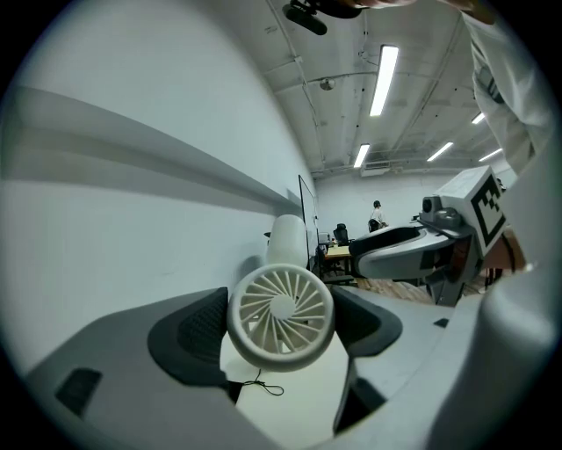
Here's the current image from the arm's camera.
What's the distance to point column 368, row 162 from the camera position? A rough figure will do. Its depth is about 362 centimeters.
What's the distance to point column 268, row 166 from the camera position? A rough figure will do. Its depth is about 95 centimeters.
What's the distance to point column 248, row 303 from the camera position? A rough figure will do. Its depth is about 8 centimeters.
